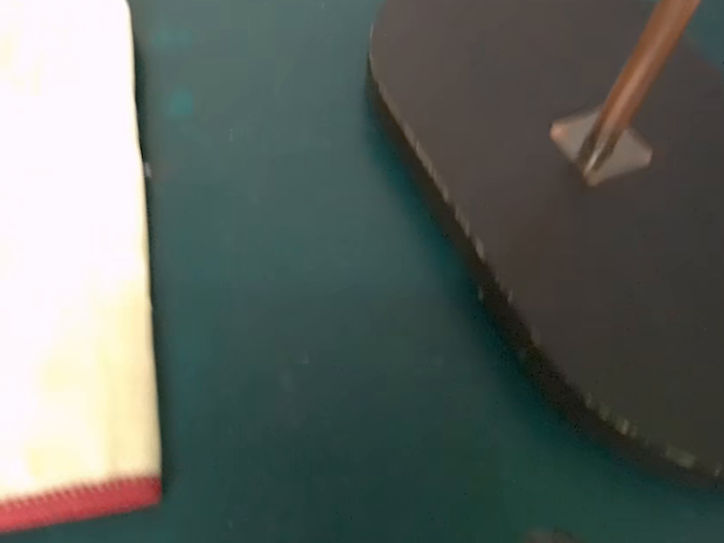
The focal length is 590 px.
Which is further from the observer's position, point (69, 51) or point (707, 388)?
point (69, 51)

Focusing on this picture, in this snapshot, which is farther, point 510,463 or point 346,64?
point 346,64

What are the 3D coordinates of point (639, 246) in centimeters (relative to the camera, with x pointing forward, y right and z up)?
(22.9, 9.2, 0.9)

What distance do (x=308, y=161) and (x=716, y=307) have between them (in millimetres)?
148

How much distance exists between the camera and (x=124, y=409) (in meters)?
0.180

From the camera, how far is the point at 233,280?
0.721ft

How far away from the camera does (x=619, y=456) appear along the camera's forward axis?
210 mm

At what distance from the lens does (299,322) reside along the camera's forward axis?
21.7 cm

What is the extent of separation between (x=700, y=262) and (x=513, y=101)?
3.35 inches

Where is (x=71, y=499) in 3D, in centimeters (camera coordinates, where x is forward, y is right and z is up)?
(16.8, -8.8, -6.5)

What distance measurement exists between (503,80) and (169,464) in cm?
19.5

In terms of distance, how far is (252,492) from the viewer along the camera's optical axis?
0.189 meters

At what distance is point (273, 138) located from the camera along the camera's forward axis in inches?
10.03

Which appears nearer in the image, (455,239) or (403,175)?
(455,239)

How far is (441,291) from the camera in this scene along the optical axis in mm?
229

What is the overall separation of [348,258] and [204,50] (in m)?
0.129

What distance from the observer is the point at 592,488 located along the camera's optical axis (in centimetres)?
20.5

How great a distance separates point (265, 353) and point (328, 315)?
27mm

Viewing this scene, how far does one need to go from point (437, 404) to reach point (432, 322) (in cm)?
2.8

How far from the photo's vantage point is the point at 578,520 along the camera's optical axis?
20.1 centimetres

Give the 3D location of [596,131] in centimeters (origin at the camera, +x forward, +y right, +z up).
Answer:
(22.7, 7.9, 4.7)

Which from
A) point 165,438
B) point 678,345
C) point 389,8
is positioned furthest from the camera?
point 389,8

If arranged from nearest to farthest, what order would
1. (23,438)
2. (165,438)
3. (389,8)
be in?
(23,438)
(165,438)
(389,8)
